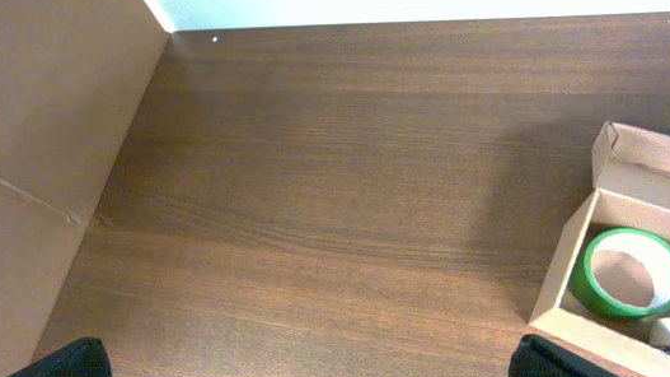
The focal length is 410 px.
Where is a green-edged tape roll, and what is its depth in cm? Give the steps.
Position in the image: (635, 242)
Opposite edges: (616, 318), (645, 231)
Span in the image = sqrt((645 - 616)^2 + (318 - 231)^2) = 92 px
True span: about 9.6 cm
Depth = focal length * true span / span in the image = 410 * 9.6 / 92 = 42.8 cm
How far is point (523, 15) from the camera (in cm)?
64.1
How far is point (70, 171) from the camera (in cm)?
63.1
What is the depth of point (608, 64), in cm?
57.3
